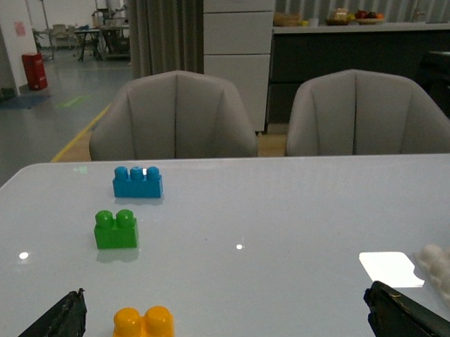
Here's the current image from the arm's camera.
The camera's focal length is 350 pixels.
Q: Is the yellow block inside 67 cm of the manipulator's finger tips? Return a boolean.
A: True
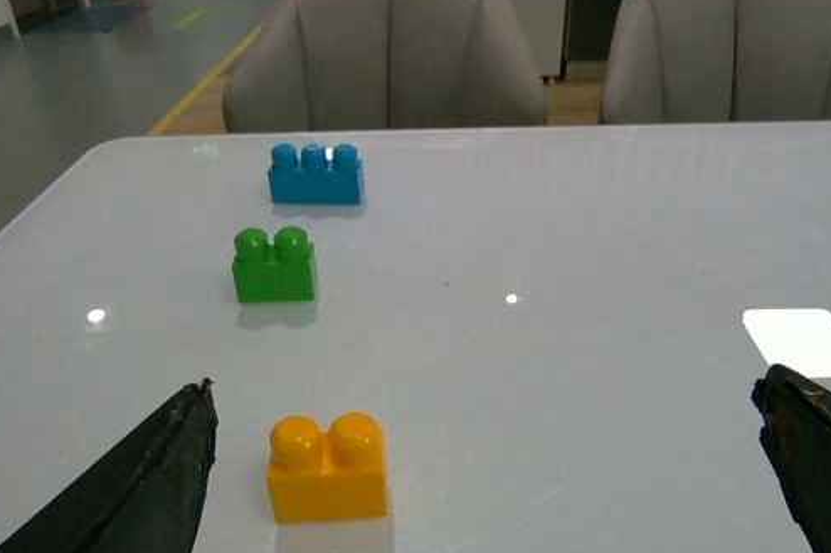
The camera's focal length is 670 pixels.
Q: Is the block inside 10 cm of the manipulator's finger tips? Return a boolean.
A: False
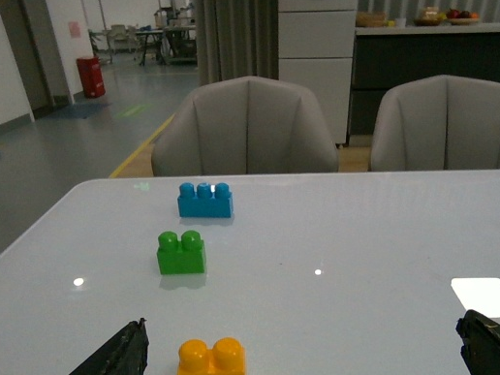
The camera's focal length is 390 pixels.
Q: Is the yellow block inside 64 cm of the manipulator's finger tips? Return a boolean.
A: True
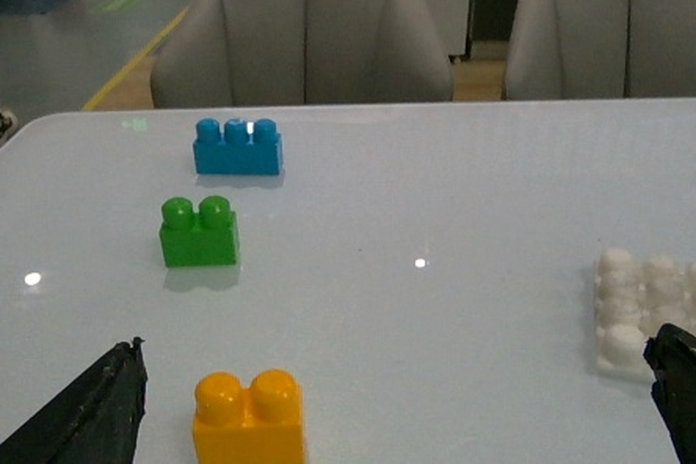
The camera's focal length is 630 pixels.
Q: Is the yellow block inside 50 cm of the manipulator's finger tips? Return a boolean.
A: True
